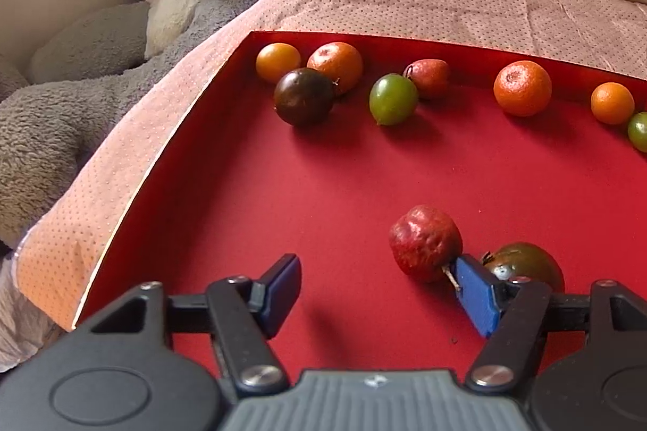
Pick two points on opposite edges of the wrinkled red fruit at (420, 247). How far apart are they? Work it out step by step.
Actual size ≈ 3.1 cm
Edges: (403, 271), (446, 214)
Apparent size = √((446 − 403)² + (271 − 214)²) = 71 px
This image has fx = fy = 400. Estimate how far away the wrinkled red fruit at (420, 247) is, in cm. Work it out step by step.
Depth = focal length × actual size ÷ apparent size = 400 × 3.1 ÷ 71 = 17.5 cm
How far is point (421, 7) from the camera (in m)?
0.39
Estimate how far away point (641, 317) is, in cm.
7.2
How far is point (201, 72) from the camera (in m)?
0.32
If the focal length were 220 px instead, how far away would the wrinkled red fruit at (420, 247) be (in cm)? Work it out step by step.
Depth = focal length × actual size ÷ apparent size = 220 × 3.1 ÷ 71 = 9.6 cm
